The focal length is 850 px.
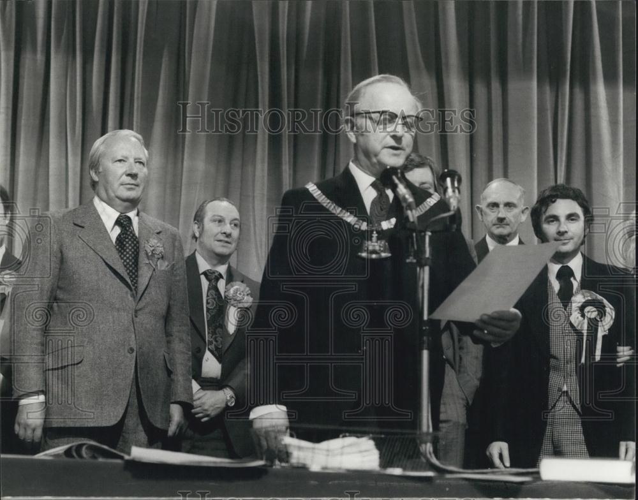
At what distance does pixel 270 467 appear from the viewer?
2.31 m

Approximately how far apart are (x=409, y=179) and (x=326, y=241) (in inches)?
16.0

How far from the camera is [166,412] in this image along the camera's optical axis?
319cm

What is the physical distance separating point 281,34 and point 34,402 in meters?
1.71

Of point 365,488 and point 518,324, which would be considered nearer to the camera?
point 365,488

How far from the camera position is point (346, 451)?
2.40 metres

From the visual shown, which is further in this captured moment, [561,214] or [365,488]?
[561,214]

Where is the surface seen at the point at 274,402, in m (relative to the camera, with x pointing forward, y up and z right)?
(3.26, -0.58, -0.17)

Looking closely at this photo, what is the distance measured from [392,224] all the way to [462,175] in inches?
14.8

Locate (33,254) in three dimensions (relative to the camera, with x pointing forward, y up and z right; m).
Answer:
(3.24, -0.02, -1.09)

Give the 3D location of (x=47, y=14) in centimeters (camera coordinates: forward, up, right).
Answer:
(342, 94, -109)

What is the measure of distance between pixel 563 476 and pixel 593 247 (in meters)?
0.92

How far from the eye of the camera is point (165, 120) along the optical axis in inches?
132

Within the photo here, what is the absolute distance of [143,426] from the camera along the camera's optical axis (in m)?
3.15

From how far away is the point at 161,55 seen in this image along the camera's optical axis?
3.41m

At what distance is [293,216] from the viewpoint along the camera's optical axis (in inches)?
131

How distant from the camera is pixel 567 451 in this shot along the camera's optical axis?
129 inches

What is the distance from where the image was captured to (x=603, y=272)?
341 centimetres

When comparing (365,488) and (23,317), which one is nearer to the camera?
(365,488)

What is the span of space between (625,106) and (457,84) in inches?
27.4

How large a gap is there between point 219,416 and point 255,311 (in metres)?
0.42
